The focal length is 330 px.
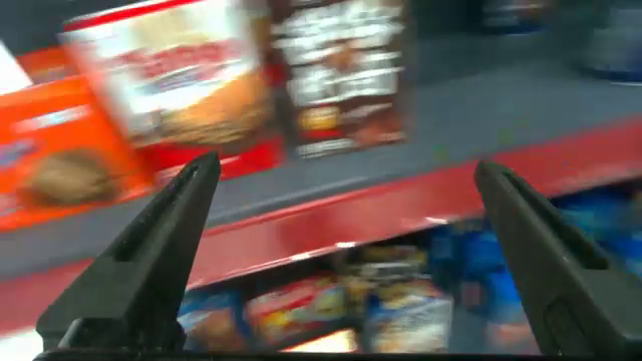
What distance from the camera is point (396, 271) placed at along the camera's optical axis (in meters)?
0.49

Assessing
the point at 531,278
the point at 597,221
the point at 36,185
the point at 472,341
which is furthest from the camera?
the point at 472,341

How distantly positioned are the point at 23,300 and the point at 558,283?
1.036ft

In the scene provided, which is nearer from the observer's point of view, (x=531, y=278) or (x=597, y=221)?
(x=531, y=278)

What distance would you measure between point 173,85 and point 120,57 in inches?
1.35

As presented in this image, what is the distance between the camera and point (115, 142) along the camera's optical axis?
0.25 metres

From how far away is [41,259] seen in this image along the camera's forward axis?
0.25m

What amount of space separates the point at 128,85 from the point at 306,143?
5.25 inches

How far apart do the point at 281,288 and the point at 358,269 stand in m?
0.13

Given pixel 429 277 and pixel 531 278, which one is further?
pixel 429 277

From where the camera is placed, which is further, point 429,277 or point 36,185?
point 429,277

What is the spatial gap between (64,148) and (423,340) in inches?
19.35

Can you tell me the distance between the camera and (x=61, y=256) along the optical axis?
24.7cm

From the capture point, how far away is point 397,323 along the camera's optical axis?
0.45m

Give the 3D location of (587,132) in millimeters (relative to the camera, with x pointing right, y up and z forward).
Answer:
(209, 41, 257)

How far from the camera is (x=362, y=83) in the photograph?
244 mm

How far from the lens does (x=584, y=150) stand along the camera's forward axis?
0.26 meters

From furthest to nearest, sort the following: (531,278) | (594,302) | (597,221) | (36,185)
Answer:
(597,221) → (36,185) → (531,278) → (594,302)

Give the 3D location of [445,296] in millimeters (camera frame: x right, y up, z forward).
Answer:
(169, -149, 443)

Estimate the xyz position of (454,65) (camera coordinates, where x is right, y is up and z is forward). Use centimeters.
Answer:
(16.1, 14.3, 39.5)

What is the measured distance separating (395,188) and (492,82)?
0.20 m

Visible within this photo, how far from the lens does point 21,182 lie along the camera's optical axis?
26.3cm

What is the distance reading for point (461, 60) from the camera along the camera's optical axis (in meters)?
0.40
